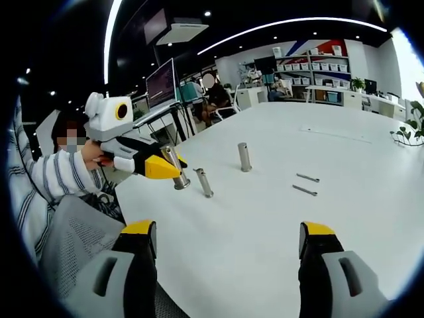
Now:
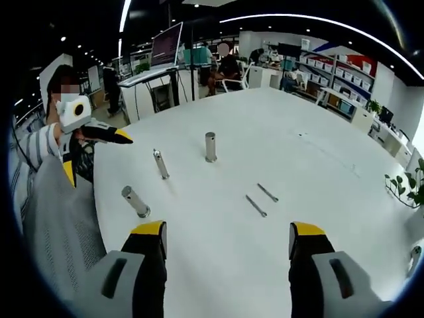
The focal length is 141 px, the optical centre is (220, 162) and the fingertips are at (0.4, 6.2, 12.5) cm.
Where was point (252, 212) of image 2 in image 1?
[305, 196]
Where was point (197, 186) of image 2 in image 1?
[245, 193]
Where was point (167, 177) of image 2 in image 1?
[212, 195]
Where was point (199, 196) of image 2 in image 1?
[251, 200]
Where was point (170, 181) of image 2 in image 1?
[216, 198]
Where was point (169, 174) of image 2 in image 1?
[213, 192]
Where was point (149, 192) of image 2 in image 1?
[198, 212]
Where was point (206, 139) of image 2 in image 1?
[239, 149]
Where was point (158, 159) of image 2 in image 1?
[201, 176]
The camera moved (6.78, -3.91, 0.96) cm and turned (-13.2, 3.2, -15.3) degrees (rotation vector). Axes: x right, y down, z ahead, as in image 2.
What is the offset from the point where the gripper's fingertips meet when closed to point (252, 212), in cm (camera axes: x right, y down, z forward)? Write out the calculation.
Match in image 1: (305, 196)
Lens distortion: too large to triangulate
Depth: about 22.1 cm
Right of the camera: about 5.4 cm
Down from the camera: about 8.5 cm
Offset = (right, down, depth) - fingertips = (5.4, 8.5, 22.1) - (0.4, 6.2, 12.5) = (5.0, 2.3, 9.6) cm
Between the fingers? no
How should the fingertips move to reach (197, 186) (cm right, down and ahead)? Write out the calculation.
Match in image 1: (245, 193)
Lens distortion: small
Without the rotation = (245, 193) rotated by (13.2, -3.2, 15.3) degrees = (232, 165)
Disparity in x = 232 - 197 = 35 px
Pixels from centre = 232 - 220 = 12 px
Depth = (focal length * move right - pixels from centre * move ahead) / disparity = (141 * 6.78 - 12 * 0.96) / 35 = (955.98 - 11.52) / 35 = 944.46 / 35 = 27.0 cm
Right of the camera: about -4.6 cm
Down from the camera: about 4.8 cm
Offset = (right, down, depth) - fingertips = (-4.6, 4.8, 27.0) - (0.4, 6.2, 12.5) = (-5.0, -1.4, 14.5) cm
Between the fingers? no
